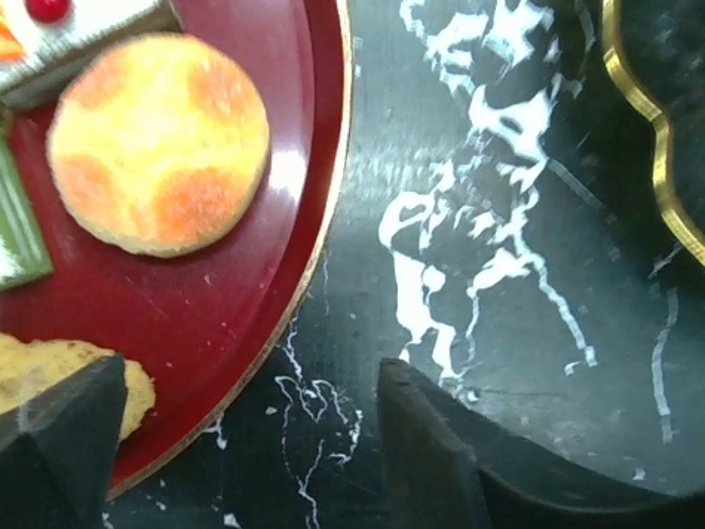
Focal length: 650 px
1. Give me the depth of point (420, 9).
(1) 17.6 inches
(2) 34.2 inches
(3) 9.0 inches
3
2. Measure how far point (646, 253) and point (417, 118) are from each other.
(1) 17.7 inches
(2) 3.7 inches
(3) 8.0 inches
2
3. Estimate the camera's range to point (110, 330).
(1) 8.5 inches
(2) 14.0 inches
1
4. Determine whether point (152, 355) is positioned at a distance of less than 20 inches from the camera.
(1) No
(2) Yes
2
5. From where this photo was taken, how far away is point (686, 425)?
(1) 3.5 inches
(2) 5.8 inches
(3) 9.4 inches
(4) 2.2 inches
3
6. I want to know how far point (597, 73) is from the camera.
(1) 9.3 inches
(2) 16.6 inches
1
